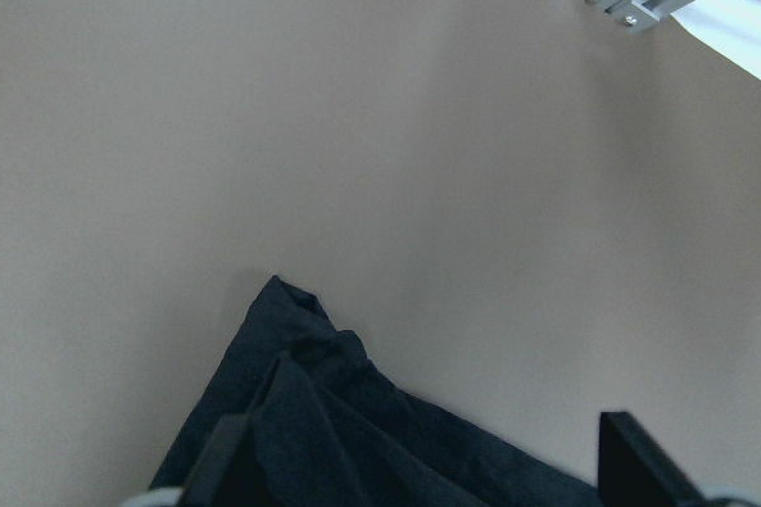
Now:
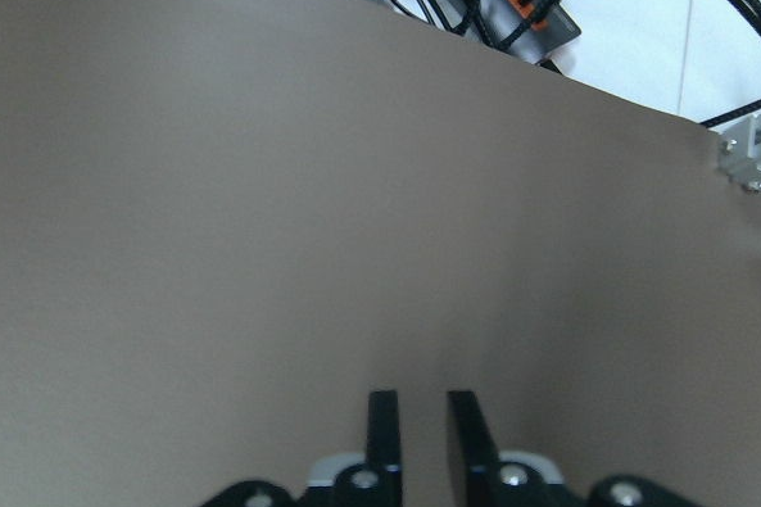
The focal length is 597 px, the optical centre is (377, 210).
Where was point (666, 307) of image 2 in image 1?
[513, 78]
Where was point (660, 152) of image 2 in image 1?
out of view
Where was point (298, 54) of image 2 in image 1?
out of view
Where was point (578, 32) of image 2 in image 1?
out of view
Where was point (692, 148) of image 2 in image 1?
out of view
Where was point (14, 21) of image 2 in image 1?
out of view
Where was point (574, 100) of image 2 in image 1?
out of view
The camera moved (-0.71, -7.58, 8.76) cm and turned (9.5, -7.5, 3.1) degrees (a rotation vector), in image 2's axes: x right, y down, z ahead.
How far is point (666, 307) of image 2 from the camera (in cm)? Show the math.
In image 1: (513, 78)
Lens distortion: small
Without the rotation = (513, 78) rotated by (-9.5, 7.5, -3.1) degrees = (589, 167)
Disparity in y = 167 - 307 = -140 px
Pixels from centre = 167 - 210 = -43 px
Depth = (focal length * move down - pixels from centre * move ahead) / disparity = (597 * (-7.58) - (-43) * 8.76) / (-140) = (-4525.26 - (-376.68)) / (-140) = -4148.58 / (-140) = 29.6 cm
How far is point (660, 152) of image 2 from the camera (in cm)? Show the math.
In image 1: out of view, so can't triangulate
Depth by eye ~ 32.3 cm
